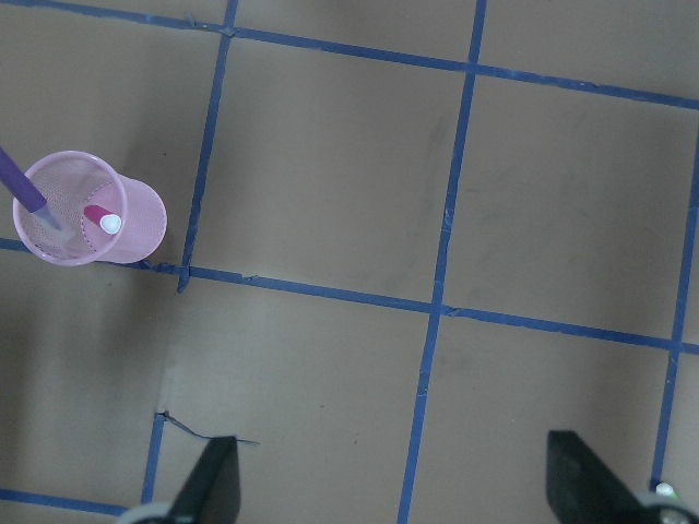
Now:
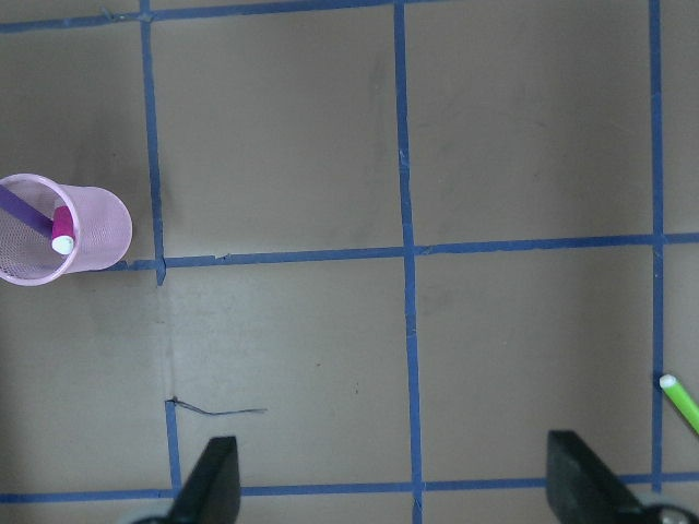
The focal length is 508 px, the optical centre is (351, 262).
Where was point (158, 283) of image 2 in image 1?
[178, 290]
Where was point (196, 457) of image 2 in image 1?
[173, 480]
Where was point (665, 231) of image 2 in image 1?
[683, 340]
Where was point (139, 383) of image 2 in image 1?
[132, 389]
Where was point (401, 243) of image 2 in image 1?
[429, 300]
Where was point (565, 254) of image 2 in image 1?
[585, 343]
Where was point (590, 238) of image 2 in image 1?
[612, 332]
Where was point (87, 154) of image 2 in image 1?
[138, 148]
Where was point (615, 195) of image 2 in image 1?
[642, 296]
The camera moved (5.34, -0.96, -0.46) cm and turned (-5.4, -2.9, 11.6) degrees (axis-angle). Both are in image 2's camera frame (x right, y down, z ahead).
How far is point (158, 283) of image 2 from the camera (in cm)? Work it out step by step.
In image 1: (178, 290)
Lens distortion: small
With the camera's turn undone = (178, 290) rotated by (5.4, 2.9, -11.6) degrees = (211, 273)
Parallax in x = 211 − 158 = 53 px
Pixels from centre = 211 − 351 = -140 px
Depth = (focal length × move right − pixels from centre × move ahead) / parallax = (508 × 5.34 − (-140) × (-0.46)) / 53 = (2712.72 − 64.4) / 53 = 2648.32 / 53 = 50.0 cm
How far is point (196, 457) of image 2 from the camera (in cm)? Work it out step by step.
In image 1: (173, 480)
Lens distortion: small
With the camera's turn undone = (173, 480) rotated by (5.4, 2.9, -11.6) degrees = (247, 450)
Parallax in x = 247 − 196 = 51 px
Pixels from centre = 247 − 351 = -104 px
Depth = (focal length × move right − pixels from centre × move ahead) / parallax = (508 × 5.34 − (-104) × (-0.46)) / 51 = (2712.72 − 47.84) / 51 = 2664.88 / 51 = 52.3 cm
